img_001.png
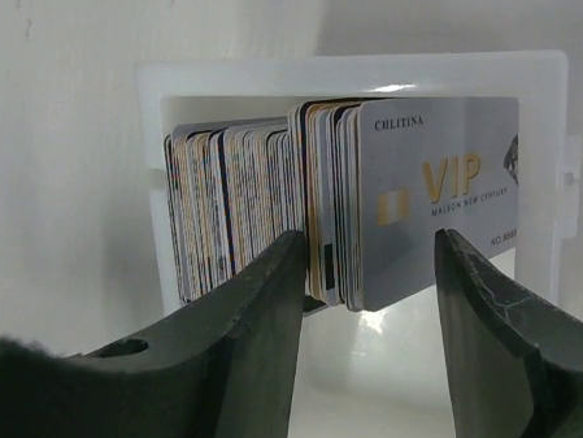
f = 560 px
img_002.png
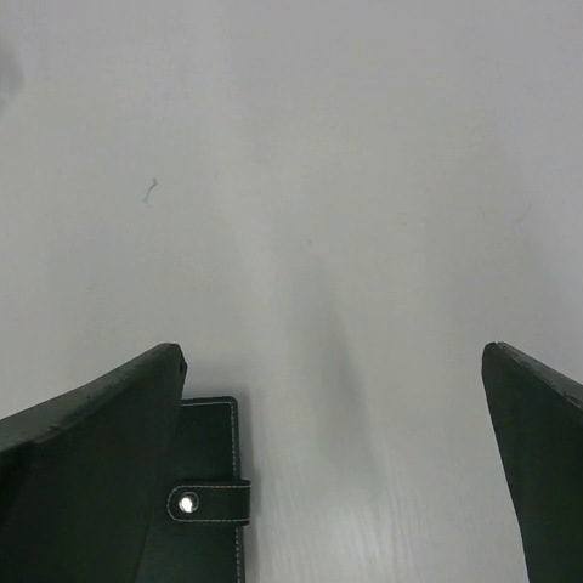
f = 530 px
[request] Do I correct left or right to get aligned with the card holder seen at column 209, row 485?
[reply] left
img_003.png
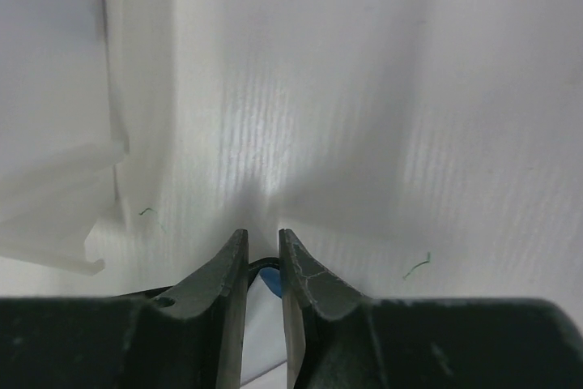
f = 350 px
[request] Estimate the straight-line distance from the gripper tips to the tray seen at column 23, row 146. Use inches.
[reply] 3.7 in
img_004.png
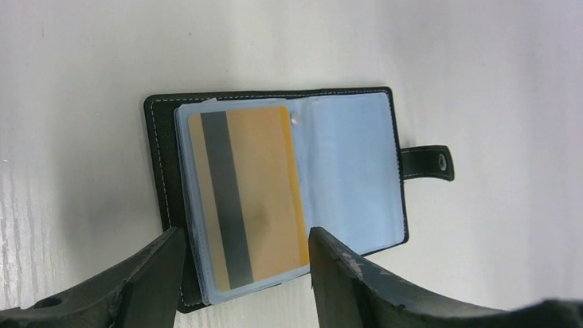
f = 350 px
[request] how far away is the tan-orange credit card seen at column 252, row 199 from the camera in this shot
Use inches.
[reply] 6.9 in
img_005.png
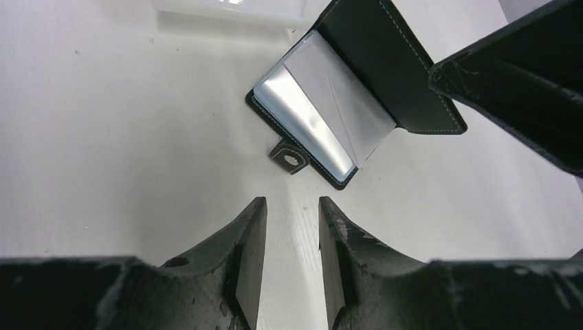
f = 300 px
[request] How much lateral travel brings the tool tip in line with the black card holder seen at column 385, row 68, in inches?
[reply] right: 2.3 in
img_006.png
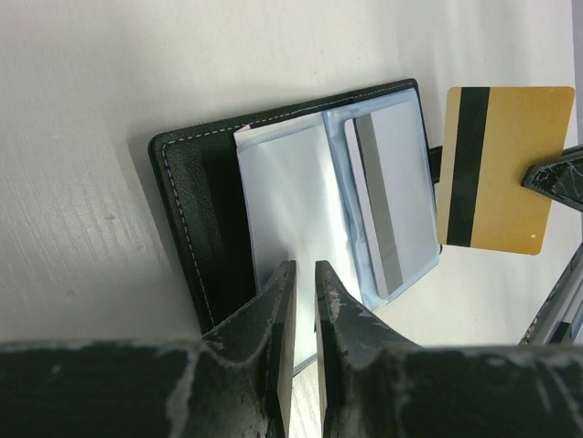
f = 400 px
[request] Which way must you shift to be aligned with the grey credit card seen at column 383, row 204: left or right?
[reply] right
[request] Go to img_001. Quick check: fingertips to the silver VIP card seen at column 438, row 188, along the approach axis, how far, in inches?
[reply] 0.5 in
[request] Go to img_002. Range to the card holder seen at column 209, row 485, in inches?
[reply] 10.6 in
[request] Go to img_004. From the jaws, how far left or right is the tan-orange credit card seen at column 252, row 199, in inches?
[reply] right: 0.1 in
